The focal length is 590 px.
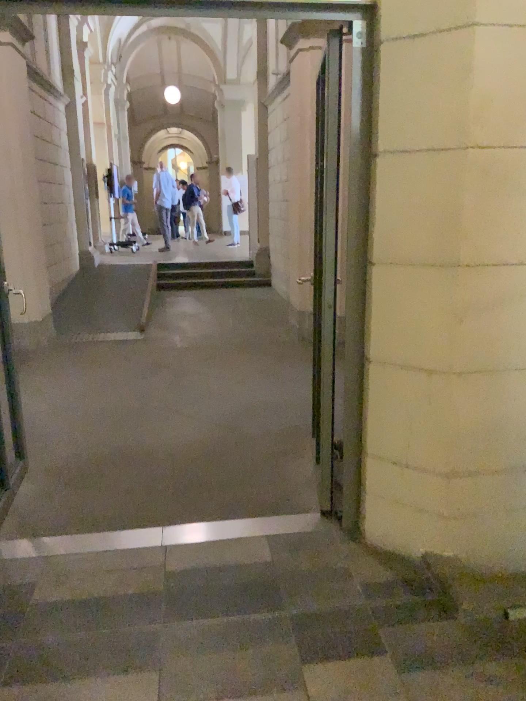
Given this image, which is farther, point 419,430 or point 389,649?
point 419,430

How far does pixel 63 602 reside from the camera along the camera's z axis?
2.22m

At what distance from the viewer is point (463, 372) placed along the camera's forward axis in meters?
2.21

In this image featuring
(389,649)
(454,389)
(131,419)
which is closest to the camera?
(389,649)

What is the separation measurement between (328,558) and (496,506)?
72cm

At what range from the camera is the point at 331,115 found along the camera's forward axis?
287cm

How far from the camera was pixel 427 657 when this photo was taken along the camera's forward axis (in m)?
1.92

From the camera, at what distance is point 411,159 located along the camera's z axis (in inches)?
83.9

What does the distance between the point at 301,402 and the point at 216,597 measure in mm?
2298

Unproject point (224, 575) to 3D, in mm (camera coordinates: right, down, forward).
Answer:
(-151, 939, 2365)

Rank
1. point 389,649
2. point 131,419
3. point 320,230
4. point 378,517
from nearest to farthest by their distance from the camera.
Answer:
point 389,649 → point 378,517 → point 320,230 → point 131,419

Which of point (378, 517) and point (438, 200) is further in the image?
point (378, 517)

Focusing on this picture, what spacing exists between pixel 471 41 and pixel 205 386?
3341 mm

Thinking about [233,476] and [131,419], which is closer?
[233,476]

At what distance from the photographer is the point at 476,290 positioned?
2.14 m

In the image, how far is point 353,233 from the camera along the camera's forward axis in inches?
95.8

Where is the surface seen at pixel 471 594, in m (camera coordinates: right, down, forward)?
(0.79, 0.95, 2.20)

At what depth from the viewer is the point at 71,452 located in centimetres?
354

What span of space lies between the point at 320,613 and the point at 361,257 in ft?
4.53

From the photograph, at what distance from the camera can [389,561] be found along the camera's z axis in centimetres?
243

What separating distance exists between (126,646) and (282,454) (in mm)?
1666

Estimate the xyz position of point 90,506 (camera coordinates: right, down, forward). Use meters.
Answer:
(-0.85, 0.82, 2.92)

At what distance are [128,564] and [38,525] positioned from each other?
0.58m
